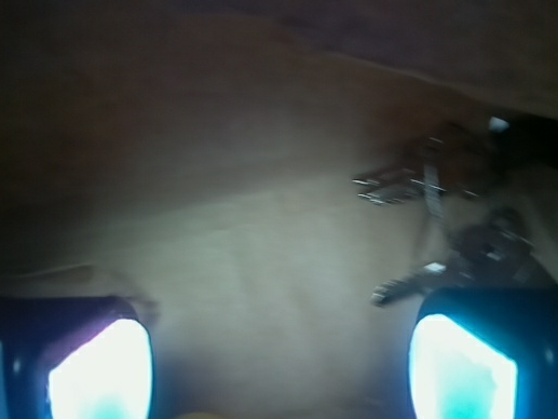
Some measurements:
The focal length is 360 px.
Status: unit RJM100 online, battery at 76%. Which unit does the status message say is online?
RJM100
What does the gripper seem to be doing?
Reaching towards a surface with dark objects
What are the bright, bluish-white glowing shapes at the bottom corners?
Probably the gripper's fingertips
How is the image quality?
The photo is dim and blurry, with overexposed bright patches near the bottom.
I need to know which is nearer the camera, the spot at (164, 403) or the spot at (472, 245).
spot at (164, 403)
